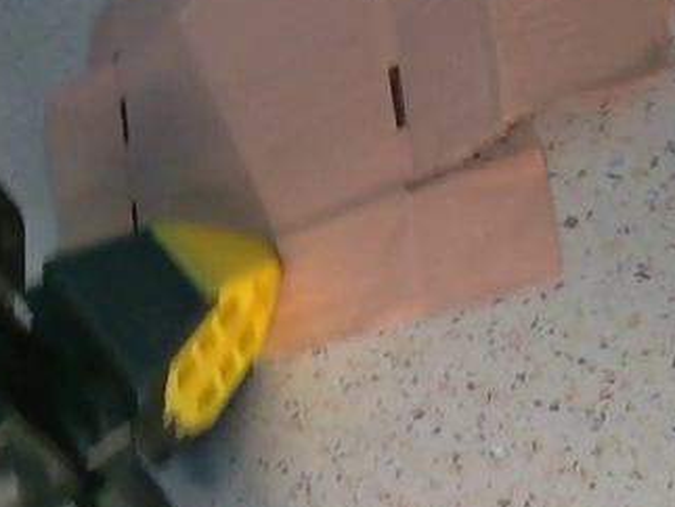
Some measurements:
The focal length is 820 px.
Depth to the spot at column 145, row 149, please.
It's roughly 36.0 cm from the lens.
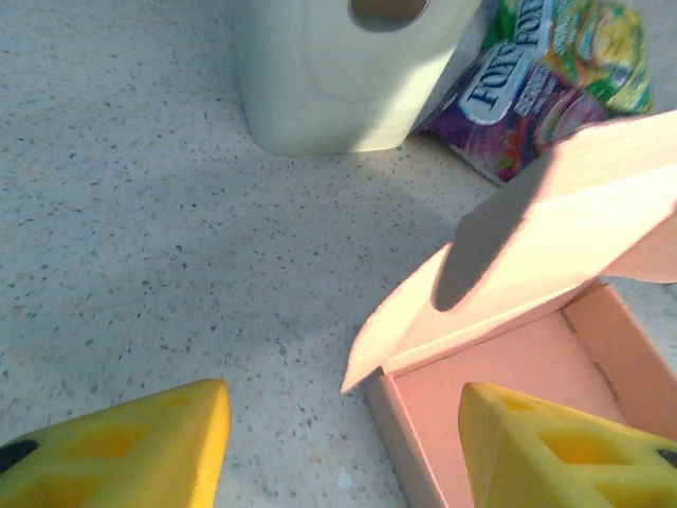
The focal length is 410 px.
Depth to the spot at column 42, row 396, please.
It's roughly 19.1 cm from the lens.
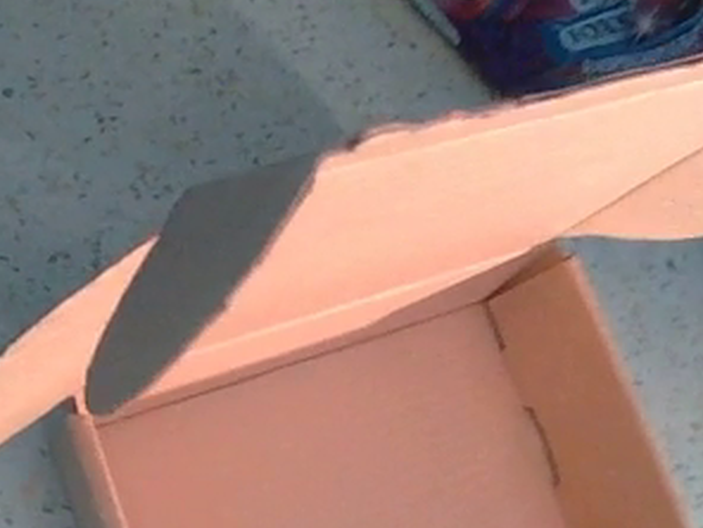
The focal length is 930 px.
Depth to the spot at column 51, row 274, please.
It's roughly 24.9 cm from the lens.
